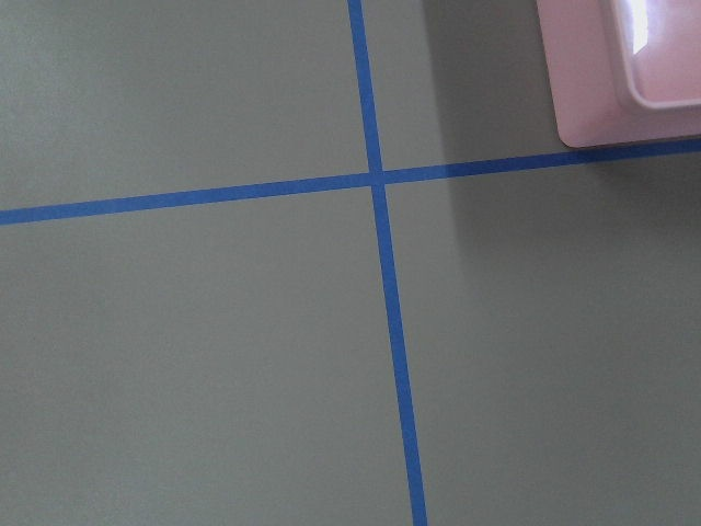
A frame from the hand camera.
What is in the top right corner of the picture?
A pink plastic tray or bin

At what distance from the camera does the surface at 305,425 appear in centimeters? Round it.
35 centimetres.

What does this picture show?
A plain grey surface with two blue lines crossing on it, and part of a pink plastic container at the upper right.

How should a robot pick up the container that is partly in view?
Grip it gently by its rim and keep it level as you lift it.

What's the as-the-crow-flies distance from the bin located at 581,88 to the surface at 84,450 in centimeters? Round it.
41 centimetres.

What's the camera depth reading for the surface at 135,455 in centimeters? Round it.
34 centimetres.

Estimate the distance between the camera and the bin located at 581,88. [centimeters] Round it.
33 centimetres.

